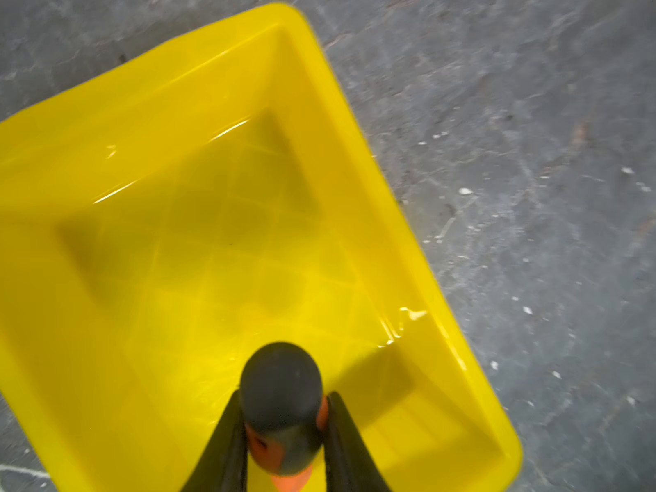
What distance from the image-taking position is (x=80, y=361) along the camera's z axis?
0.396 feet

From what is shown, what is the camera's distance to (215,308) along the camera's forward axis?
17.7 centimetres

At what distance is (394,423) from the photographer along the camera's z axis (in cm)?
19.5

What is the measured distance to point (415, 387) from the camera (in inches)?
8.33

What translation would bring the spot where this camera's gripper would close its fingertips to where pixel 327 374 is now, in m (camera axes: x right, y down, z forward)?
(0.012, 0.036, 0.105)

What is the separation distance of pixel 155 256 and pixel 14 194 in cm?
7.3

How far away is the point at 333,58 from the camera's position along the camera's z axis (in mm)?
207

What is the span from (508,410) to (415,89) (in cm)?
25.0

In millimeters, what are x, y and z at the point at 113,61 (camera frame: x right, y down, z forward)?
(-139, -112, 161)

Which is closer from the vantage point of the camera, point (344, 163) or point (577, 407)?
point (344, 163)

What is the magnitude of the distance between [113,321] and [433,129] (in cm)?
26.4

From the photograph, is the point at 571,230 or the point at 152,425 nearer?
the point at 152,425

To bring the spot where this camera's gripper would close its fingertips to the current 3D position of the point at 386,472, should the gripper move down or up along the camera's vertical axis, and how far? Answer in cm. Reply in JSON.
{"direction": "down", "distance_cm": 7.3}

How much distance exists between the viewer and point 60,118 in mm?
102

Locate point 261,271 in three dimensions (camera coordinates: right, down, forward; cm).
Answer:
(-4.7, 1.6, 18.6)

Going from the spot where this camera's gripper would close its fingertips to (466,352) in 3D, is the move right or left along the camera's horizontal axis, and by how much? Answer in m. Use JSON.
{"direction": "right", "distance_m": 0.078}

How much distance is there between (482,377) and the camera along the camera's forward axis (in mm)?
142

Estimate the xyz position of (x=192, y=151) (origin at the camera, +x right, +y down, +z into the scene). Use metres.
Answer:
(-0.091, -0.059, 0.174)

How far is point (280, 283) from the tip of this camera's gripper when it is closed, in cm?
10.2

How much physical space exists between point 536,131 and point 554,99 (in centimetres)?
3.3

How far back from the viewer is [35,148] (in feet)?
0.318

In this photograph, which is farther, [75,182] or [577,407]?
[577,407]

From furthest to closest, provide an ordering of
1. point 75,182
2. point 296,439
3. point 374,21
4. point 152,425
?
point 374,21 → point 152,425 → point 75,182 → point 296,439

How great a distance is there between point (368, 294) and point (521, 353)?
0.142 metres

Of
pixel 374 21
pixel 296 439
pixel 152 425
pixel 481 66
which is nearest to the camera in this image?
pixel 296 439

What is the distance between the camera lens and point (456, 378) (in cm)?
14.9
